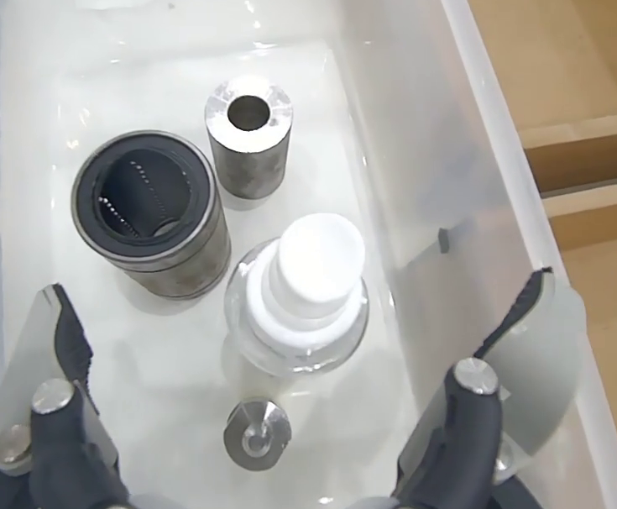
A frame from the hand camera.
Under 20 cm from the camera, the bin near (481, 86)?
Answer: Yes
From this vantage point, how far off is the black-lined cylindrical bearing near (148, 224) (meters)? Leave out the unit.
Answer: 0.191
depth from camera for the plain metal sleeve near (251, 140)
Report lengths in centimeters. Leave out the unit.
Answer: 16.8
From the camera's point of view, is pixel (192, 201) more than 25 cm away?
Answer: No
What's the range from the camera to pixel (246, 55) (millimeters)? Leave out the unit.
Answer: 240
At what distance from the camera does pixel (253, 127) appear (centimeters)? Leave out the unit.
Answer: 18.2
